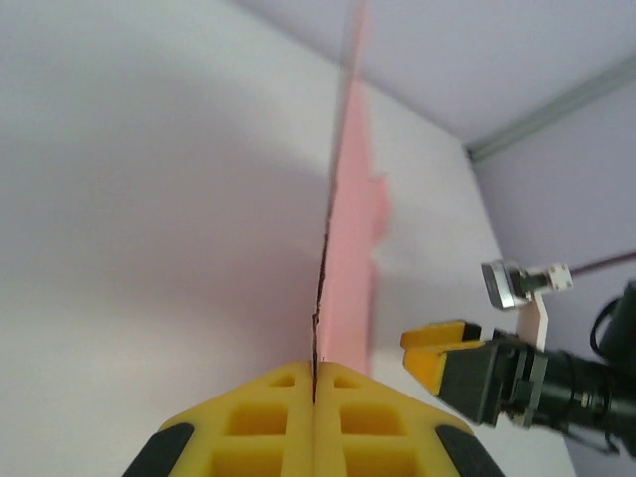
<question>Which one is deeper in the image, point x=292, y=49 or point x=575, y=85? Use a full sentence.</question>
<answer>Between point x=575, y=85 and point x=292, y=49, the one lying at greater depth is point x=575, y=85.</answer>
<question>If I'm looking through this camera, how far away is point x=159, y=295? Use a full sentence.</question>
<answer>Point x=159, y=295 sits 268 millimetres from the camera.</answer>
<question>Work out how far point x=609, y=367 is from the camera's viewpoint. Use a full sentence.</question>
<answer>Along the camera's viewing axis, point x=609, y=367 is 305 millimetres out.</answer>
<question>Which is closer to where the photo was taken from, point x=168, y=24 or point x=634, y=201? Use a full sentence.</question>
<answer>The nearer to the camera, of point x=168, y=24 and point x=634, y=201, is point x=168, y=24.</answer>
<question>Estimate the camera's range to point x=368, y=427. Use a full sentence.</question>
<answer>In this image, the depth of point x=368, y=427 is roughly 73 millimetres.</answer>
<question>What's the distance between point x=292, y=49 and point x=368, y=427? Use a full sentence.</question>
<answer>The real-world distance between point x=292, y=49 and point x=368, y=427 is approximately 512 millimetres.</answer>
